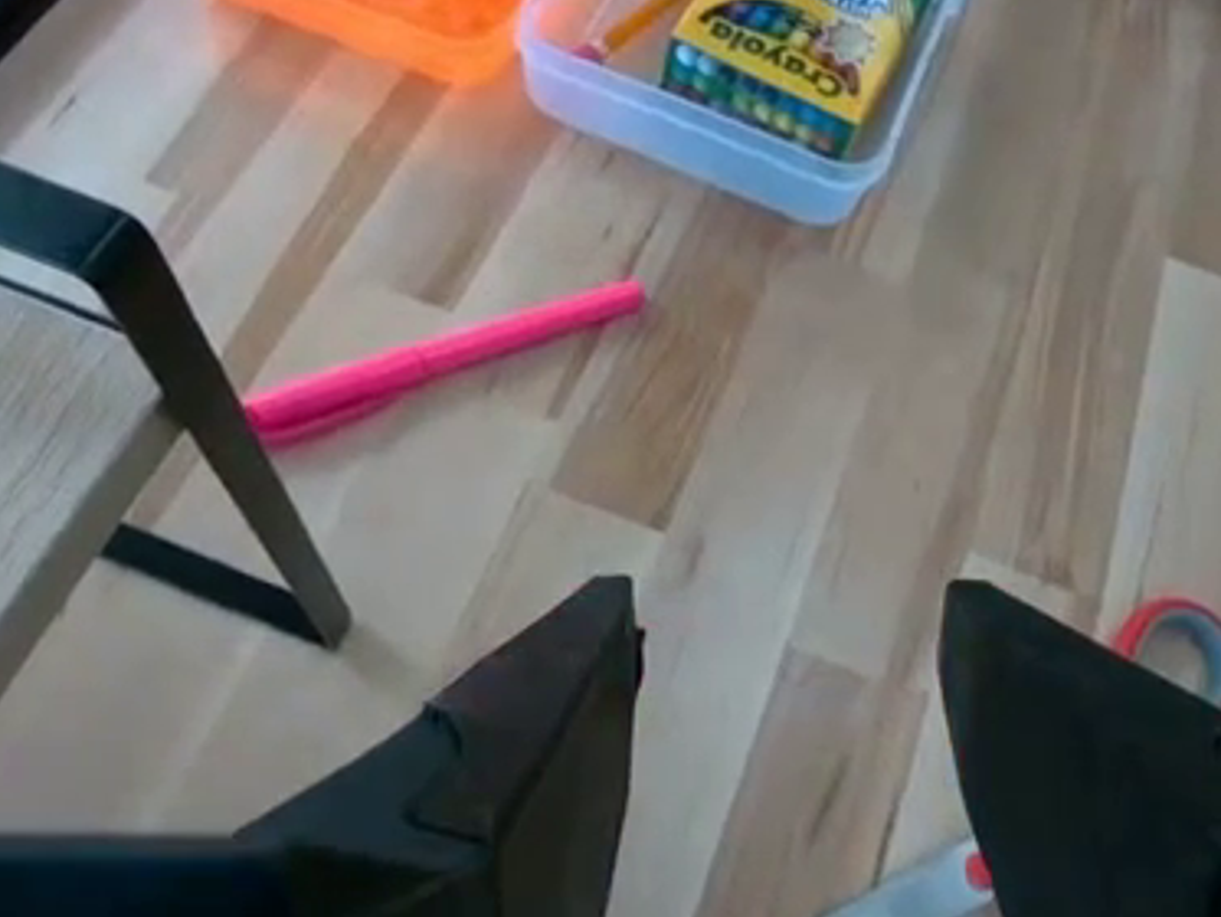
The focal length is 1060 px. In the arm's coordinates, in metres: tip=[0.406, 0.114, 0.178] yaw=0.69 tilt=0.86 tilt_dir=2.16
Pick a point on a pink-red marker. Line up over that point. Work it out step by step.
Pink-red marker: pixel (440, 358)
Going straight down, the gripper lands at: (668, 877)
Gap right in the image ≈ -0.076 m
Gap up in the image ≈ 0.148 m
Image right, in the arm's axes = (cos(yaw), sin(yaw)) = (cos(0.69), sin(0.69)) = (0.771, 0.637)
Image up, in the arm's axes = (-sin(yaw), cos(yaw)) = (-0.637, 0.771)
Move = gap right · image right + gap up · image up = -0.076 · (0.771, 0.637) + 0.148 · (-0.637, 0.771) = (-0.153, 0.066) m
Target = tip + move = (0.406, 0.114) + (-0.153, 0.066) = (0.253, 0.180) m
Length of the move = √((-0.153)² + 0.066²) = 0.167 m
Lined up before the move (within 0.02 m)? 0.167 ≥ 0.02, so no
